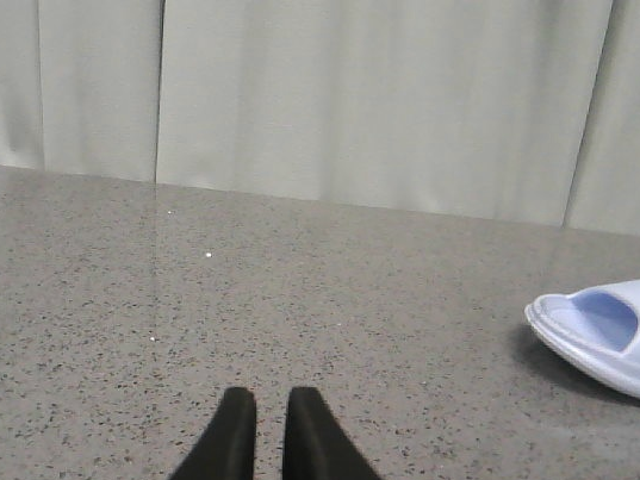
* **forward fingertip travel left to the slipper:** 21 centimeters
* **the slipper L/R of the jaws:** right
